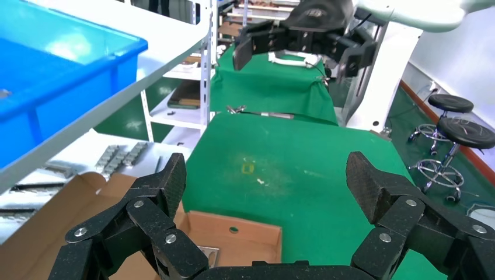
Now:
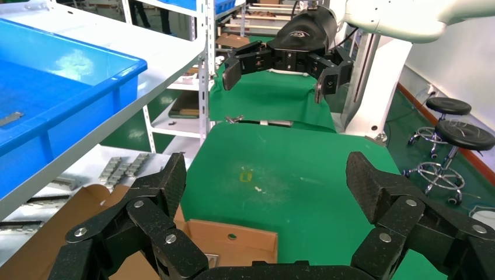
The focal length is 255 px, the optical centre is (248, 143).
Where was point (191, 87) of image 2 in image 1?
[192, 76]
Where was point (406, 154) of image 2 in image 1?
[406, 151]
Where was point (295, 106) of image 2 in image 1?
[297, 98]
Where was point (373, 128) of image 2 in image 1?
[375, 123]
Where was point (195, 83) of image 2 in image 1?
[195, 72]
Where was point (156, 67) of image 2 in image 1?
[156, 52]
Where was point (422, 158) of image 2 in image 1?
[422, 156]
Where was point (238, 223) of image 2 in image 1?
[240, 216]
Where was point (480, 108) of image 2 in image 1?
[481, 106]
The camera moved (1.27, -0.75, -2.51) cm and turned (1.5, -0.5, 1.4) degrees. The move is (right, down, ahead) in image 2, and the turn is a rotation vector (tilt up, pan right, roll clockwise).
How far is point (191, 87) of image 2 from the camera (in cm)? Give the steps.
In image 1: (192, 76)
Lens distortion: small
Corrected for the turn = (192, 76) rotated by (-1.5, 0.5, -1.4) degrees = (193, 85)
Shift in x = 193 - 191 = 2 px, too small to triangulate
Depth ≈ 139.2 cm
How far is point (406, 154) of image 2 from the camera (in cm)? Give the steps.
In image 1: (406, 151)
Lens distortion: small
Corrected for the turn = (406, 151) rotated by (-1.5, 0.5, -1.4) degrees = (409, 154)
Shift in x = 409 - 406 = 3 px, too small to triangulate
Depth ≈ 218.4 cm
